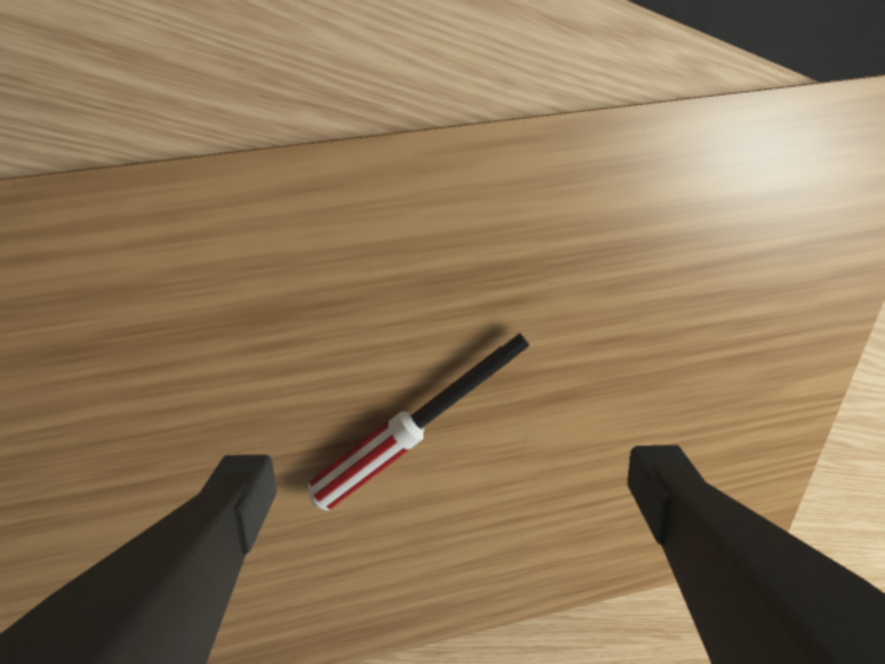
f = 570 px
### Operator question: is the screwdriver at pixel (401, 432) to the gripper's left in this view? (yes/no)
yes

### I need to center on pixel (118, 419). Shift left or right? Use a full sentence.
For alignment with pixel (118, 419), the direction of travel is left.

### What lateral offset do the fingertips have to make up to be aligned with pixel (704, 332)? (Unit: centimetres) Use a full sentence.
The lateral shift required before the jaws line up with pixel (704, 332) is 12.5 cm to the right.

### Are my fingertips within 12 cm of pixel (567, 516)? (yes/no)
no

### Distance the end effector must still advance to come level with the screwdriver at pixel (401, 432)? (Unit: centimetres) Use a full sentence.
To be level with the screwdriver at pixel (401, 432), the gripper must still advance 11.8 cm.

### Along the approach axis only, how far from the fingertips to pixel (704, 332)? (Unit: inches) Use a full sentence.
Ignoring sideways offset, pixel (704, 332) is ahead of the fingertips along the approach axis by 6.2 in.

